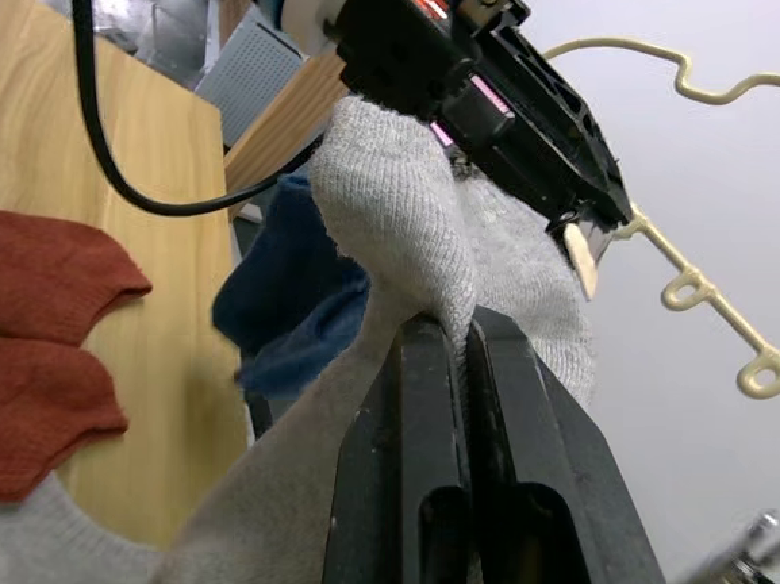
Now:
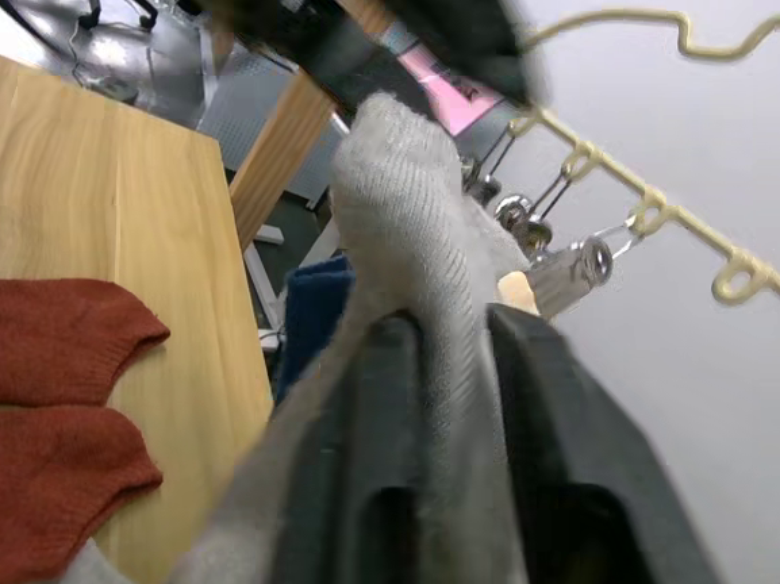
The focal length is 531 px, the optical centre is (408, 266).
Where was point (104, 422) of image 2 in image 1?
[79, 363]
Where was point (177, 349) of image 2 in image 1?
[155, 304]
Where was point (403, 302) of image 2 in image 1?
moved
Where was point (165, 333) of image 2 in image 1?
[147, 287]
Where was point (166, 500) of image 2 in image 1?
[128, 446]
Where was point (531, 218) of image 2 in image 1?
moved
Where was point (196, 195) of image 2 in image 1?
[192, 158]
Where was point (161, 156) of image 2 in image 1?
[163, 114]
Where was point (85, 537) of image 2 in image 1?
[49, 468]
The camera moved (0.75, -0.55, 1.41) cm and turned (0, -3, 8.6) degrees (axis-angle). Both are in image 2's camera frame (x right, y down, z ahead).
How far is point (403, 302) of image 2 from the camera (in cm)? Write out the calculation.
In image 1: it moved, so can't triangulate
Estimated depth ~ 9.7 cm
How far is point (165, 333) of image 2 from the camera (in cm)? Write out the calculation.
In image 1: (147, 287)
Lens distortion: small
Corrected for the turn = (147, 287) rotated by (0, 3, -8.6) degrees = (186, 322)
Disparity in x = 186 - 165 = 21 px
Pixels from centre = 186 - 408 = -222 px
Depth = (focal length * move right - pixels from centre * move ahead) / disparity = (531 * 0.75 - (-222) * 1.41) / 21 = (398.25 - (-313.02)) / 21 = 711.27 / 21 = 33.9 cm
